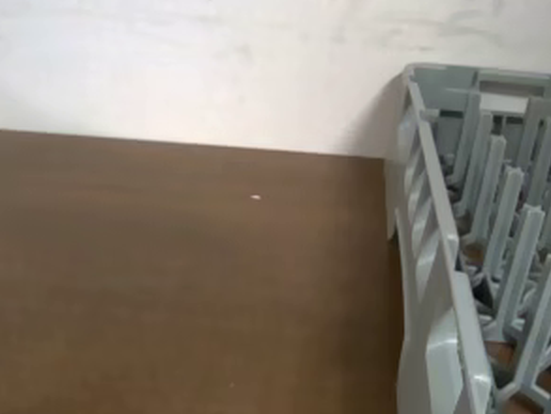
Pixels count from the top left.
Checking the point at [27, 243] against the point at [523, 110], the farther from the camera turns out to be the point at [523, 110].
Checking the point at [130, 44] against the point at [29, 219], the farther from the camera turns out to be the point at [130, 44].
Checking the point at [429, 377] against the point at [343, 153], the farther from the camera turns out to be the point at [343, 153].
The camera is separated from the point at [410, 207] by 37.9 centimeters.
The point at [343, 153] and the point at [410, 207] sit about 25.8 centimeters from each other.
